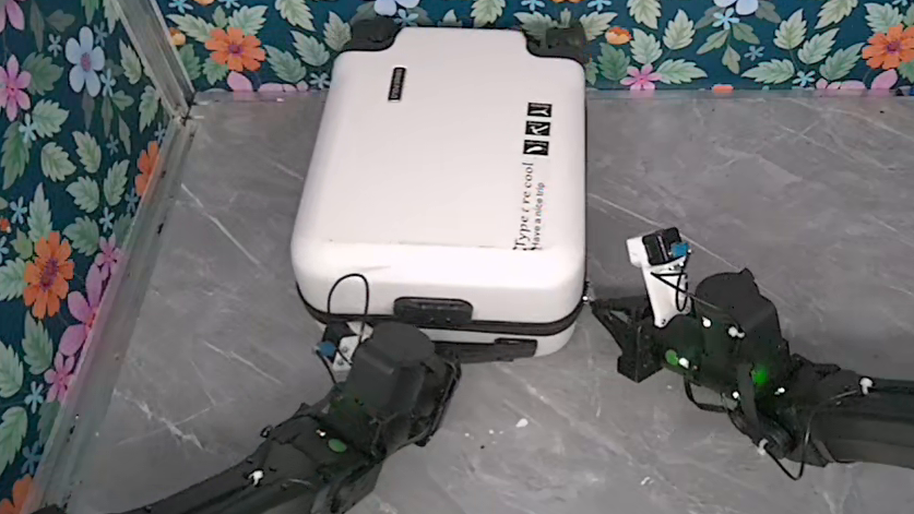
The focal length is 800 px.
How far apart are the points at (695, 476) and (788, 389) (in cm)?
22.9
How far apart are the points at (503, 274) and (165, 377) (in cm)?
44.6
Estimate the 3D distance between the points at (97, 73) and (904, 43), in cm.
113.6
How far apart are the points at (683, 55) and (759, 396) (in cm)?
62.3
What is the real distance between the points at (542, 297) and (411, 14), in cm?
51.4
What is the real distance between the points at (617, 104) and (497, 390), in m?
0.489
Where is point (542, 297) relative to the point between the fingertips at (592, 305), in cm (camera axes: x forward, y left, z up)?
-6.0, 5.7, 1.8
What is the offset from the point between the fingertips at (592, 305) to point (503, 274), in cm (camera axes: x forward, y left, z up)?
-7.9, 9.5, 4.4
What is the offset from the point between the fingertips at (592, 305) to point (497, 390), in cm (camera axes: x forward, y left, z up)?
5.5, 10.6, -10.8
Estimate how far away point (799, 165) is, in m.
1.143
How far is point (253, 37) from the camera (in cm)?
117.6
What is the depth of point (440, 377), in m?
0.709
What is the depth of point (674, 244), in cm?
77.3
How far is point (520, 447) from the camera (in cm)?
89.2
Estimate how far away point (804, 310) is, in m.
0.996
